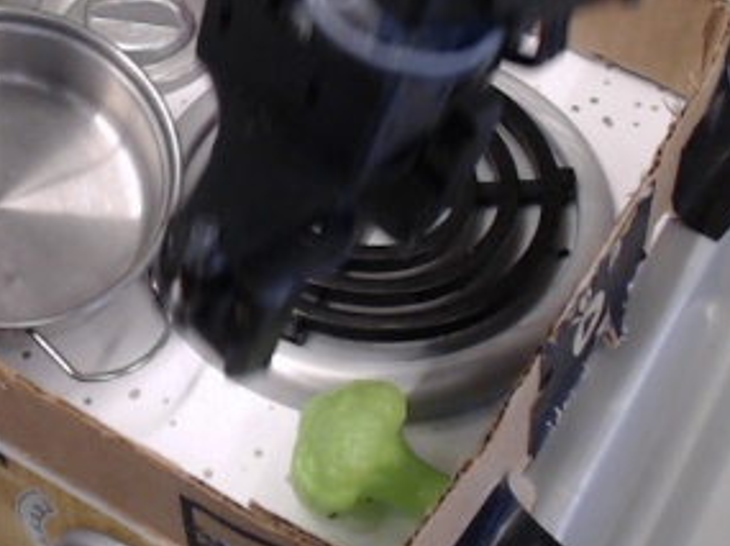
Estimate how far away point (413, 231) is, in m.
0.376
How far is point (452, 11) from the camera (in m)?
0.269
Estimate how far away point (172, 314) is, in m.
0.314
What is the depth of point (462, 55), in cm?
27.7
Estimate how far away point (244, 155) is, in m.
0.312
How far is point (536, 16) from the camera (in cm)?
26.6
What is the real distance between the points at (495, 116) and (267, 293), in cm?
7.2
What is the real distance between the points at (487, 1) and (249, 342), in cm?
9.7
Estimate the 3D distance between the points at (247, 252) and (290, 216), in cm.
1.2
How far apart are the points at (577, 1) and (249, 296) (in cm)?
8.9
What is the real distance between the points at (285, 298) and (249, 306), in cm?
0.9
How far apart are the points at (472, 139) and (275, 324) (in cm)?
6.2
